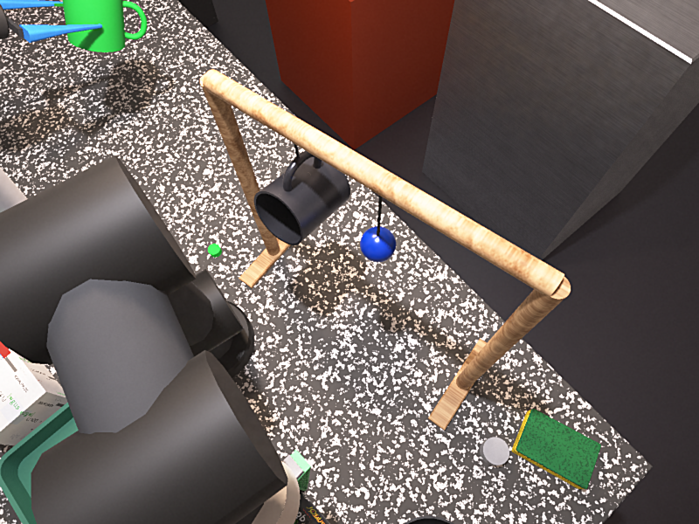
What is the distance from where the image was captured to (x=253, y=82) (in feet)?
3.525

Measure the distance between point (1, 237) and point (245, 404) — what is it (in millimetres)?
194

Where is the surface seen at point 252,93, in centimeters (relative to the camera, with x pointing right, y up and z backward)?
(-10.0, 17.4, -48.9)

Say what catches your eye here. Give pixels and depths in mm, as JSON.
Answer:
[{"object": "mug", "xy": [106, 18], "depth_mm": 769}, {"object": "ball", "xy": [377, 244], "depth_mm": 542}, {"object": "sponge", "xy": [557, 449], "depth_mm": 705}]

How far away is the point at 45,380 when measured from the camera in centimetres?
75.4

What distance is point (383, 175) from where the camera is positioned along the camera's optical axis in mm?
439

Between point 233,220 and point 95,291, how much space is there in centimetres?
62.7

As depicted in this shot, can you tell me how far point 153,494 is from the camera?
0.266m

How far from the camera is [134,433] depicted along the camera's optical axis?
0.916ft

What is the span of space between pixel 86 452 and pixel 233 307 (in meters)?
0.530

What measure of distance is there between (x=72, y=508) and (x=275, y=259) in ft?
2.055

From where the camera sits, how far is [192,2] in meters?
2.023

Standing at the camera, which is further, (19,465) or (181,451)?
(19,465)

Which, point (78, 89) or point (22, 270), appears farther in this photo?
point (78, 89)

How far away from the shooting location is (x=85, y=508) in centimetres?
26.1

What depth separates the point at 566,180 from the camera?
1.221m

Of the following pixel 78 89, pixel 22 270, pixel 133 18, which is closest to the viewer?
pixel 22 270

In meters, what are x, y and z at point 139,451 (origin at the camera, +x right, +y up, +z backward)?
(-0.121, -0.109, -0.273)
